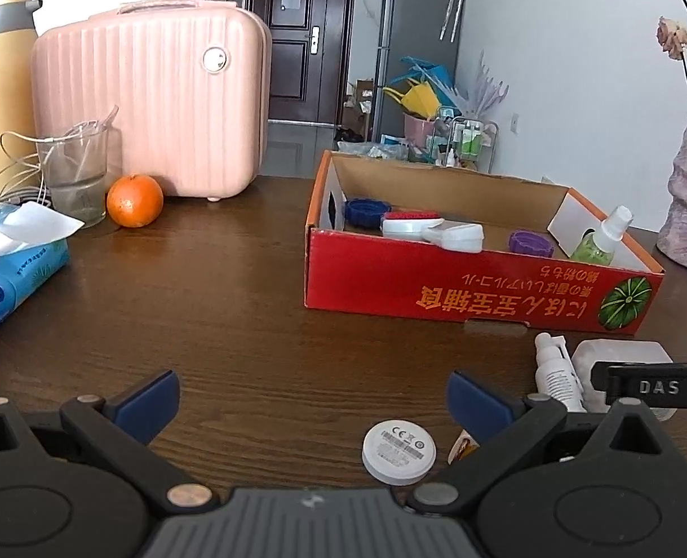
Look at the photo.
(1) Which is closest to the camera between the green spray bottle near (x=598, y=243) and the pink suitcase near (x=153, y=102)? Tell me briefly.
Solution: The green spray bottle, by the look of it.
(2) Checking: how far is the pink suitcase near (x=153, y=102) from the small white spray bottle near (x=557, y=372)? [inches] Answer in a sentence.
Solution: I'd say 18.3 inches.
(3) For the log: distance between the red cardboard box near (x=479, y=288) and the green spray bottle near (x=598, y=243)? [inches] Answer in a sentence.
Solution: It comes to 4.2 inches.
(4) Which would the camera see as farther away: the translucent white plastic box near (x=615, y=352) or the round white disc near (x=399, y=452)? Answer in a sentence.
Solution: The translucent white plastic box is further.
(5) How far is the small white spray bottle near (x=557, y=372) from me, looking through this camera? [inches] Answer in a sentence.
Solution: The small white spray bottle near (x=557, y=372) sits about 9.9 inches away.
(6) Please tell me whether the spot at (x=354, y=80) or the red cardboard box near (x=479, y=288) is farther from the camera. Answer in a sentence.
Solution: The spot at (x=354, y=80) is further.
